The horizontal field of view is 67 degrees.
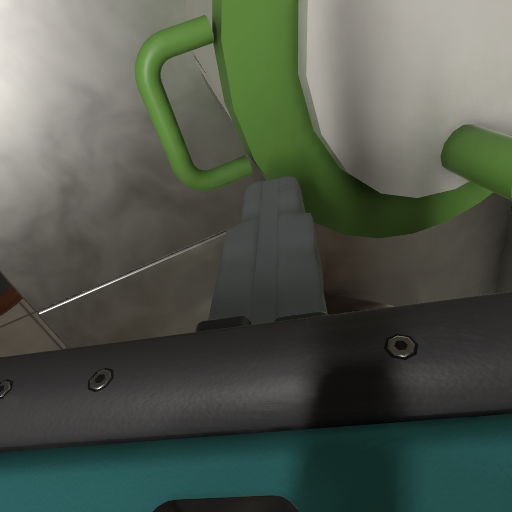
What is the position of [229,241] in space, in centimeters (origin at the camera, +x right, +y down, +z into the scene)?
(-0.8, -0.4, 11.6)

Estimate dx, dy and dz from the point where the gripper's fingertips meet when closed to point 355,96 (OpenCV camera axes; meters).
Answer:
(0.036, -0.050, 0.020)

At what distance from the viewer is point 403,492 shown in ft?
0.138

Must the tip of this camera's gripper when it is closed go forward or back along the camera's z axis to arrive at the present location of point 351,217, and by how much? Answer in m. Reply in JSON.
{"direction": "forward", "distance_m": 0.069}

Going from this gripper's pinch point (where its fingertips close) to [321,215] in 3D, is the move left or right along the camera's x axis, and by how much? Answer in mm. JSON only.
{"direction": "right", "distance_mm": 28}

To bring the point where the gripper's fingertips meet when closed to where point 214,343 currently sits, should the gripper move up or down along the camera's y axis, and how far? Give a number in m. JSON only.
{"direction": "down", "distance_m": 0.037}

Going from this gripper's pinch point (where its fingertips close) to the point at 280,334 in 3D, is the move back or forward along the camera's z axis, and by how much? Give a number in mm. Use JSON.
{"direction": "back", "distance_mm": 86}

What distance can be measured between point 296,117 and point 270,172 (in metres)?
0.028

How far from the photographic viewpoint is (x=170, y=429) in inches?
2.21

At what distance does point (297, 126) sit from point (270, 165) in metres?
0.022

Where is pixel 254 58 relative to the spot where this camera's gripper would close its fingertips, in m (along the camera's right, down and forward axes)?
(-0.008, -0.060, 0.007)

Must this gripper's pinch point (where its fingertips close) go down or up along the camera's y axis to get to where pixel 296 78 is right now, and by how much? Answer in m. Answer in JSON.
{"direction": "up", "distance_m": 0.056}

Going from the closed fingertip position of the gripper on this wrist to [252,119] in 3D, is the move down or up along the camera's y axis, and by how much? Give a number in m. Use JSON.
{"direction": "up", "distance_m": 0.039}

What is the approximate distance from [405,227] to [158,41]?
0.173 metres

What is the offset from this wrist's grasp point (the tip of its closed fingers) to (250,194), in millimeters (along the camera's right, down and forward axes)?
(-10, -1, -13)

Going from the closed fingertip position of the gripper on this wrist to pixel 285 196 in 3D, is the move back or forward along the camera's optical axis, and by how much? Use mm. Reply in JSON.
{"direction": "back", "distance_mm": 21}

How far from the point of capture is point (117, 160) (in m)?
0.301

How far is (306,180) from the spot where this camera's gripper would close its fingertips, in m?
0.052

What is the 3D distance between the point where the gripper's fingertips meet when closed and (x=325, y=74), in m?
0.059

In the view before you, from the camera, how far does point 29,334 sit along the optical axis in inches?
51.92
